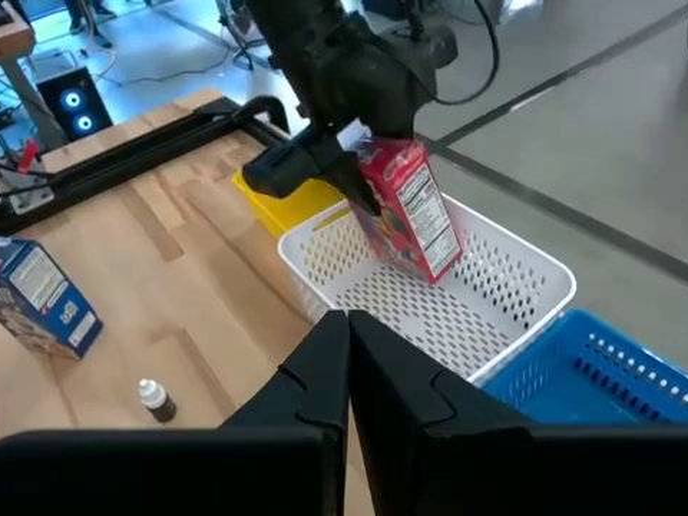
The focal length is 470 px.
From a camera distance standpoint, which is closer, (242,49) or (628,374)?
(628,374)

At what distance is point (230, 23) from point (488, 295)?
313.8 centimetres

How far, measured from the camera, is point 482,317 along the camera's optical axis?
41.5cm

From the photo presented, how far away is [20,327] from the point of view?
1.325 ft

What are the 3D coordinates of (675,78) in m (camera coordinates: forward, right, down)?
(2.363, 1.616, -0.878)

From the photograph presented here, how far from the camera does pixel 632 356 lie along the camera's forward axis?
336 millimetres

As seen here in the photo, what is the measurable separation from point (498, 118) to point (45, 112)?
1937 mm

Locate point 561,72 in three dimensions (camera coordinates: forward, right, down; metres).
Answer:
(2.534, 1.149, -0.986)

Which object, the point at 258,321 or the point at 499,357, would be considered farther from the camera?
the point at 258,321

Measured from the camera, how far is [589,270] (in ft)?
5.123

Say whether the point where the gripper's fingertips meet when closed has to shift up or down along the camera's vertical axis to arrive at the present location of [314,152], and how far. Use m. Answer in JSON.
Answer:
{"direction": "up", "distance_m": 0.090}

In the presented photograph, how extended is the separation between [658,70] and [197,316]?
2.804 meters

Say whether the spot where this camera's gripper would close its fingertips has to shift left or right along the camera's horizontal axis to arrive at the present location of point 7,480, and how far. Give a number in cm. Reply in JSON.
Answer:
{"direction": "left", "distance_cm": 2.8}

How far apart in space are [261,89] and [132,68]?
121.1 centimetres

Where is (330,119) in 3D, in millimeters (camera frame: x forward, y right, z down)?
(328, -10, -98)

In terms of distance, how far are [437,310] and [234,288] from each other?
0.665ft

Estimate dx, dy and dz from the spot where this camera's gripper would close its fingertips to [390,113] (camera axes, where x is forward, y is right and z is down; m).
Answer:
(0.208, 0.028, -0.115)

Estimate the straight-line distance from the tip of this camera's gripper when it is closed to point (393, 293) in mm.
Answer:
338

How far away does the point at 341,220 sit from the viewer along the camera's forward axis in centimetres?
42.8

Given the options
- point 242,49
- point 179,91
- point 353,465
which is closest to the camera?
point 353,465

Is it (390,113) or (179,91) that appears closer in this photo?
(390,113)

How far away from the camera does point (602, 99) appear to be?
2303 millimetres

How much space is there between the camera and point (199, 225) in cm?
55.1

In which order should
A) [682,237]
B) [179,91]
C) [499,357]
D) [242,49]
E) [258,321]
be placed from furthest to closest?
[242,49] → [179,91] → [682,237] → [258,321] → [499,357]

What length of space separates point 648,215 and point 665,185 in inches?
8.10

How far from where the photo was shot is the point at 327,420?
0.060 metres

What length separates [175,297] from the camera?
47.0 cm
